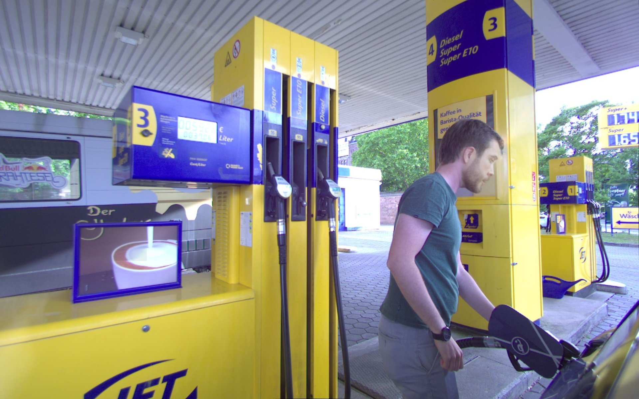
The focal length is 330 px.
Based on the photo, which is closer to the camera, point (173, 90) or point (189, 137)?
point (173, 90)

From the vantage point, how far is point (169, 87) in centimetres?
120

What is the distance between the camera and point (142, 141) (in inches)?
52.0

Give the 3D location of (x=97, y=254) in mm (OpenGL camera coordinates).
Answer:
(-2928, -764, -4431)

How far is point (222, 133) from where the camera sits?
4.48 ft

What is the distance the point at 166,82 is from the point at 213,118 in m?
0.22

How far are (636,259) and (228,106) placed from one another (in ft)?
47.3

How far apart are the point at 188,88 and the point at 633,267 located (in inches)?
492

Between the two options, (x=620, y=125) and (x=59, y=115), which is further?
(x=620, y=125)

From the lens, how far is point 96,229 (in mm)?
4446

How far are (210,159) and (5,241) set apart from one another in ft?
13.9

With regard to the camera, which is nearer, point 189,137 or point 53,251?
point 189,137

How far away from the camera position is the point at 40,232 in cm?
410

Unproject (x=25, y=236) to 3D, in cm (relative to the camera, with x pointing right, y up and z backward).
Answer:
(-353, -48, -402)

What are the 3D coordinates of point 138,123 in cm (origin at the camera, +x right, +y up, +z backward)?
(-70, 27, -130)

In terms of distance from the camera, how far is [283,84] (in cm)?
147

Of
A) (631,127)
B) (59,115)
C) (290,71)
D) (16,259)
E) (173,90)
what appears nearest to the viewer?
(173,90)

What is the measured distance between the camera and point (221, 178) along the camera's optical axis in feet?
4.93

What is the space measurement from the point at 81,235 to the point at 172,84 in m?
4.07

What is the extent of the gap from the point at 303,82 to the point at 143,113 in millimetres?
706

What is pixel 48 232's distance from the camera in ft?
13.5

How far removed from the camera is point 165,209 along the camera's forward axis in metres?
4.84

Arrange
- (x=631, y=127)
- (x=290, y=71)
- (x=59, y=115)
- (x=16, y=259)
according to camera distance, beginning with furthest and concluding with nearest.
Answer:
(x=631, y=127) > (x=59, y=115) > (x=16, y=259) > (x=290, y=71)
